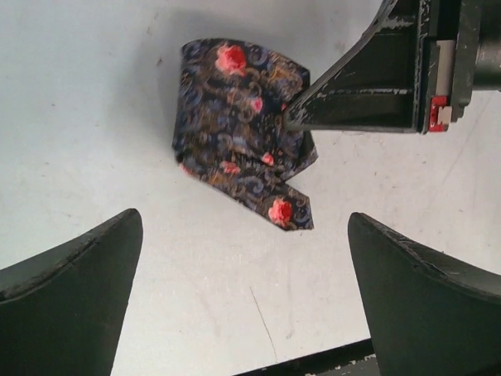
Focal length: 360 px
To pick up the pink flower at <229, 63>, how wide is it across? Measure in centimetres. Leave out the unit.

1.7

